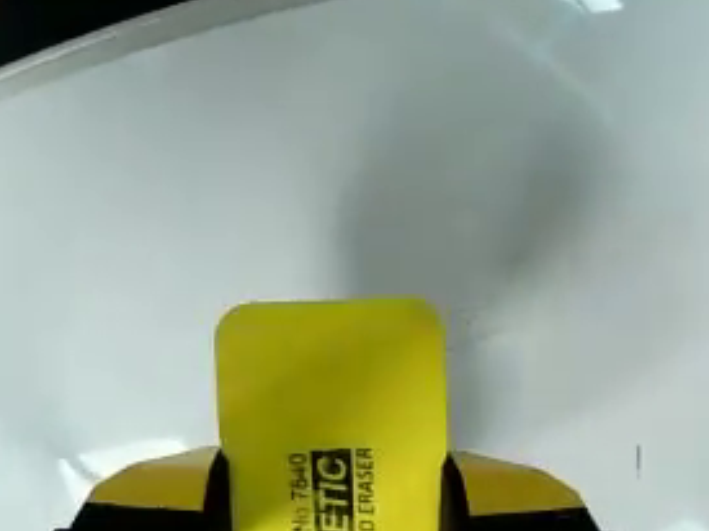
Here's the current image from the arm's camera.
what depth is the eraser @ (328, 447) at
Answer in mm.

~99mm

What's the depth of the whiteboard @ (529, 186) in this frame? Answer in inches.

~8in

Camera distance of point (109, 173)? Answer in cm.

~20cm

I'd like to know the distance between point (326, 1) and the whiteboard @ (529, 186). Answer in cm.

~11cm

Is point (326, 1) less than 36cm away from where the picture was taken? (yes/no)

Yes

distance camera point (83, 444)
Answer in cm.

~19cm

